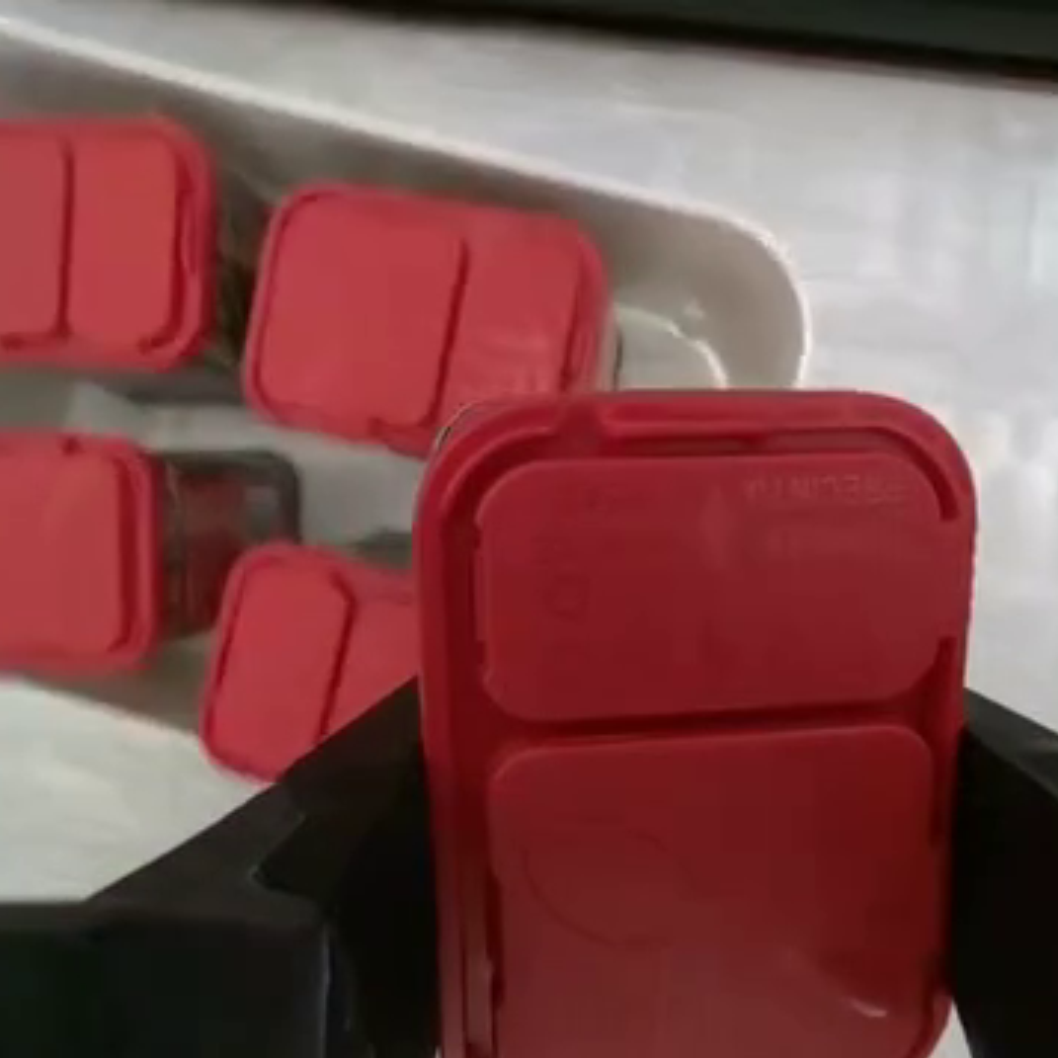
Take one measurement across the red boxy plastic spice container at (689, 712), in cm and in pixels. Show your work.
Real size ≈ 4.6 cm
Opposite edges: (422, 729), (958, 729)
Size in pixels = 958 - 422 = 536 px
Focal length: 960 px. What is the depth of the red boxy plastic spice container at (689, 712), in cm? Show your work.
Distance = focal length · real size / size in pixels = 960 · 4.6 / 536 = 8.2 cm
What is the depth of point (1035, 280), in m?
0.255
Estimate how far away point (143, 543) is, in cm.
18.7
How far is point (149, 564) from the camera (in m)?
0.187
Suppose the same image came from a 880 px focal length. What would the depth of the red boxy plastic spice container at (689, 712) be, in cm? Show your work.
Distance = focal length · real size / size in pixels = 880 · 4.6 / 536 = 7.6 cm
